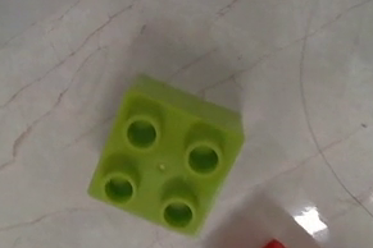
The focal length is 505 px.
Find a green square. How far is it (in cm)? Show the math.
Position in the image: (167, 155)
Edges: (143, 218), (192, 96)
Size in pixels = √((192 − 143)² + (218 − 96)²) = 131 px
Real size ≈ 3.5 cm
Distance = focal length × real size ÷ size in pixels = 505 × 3.5 ÷ 131 = 13.5 cm
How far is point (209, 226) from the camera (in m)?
0.151
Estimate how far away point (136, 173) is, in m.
0.128
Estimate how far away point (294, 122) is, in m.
0.138
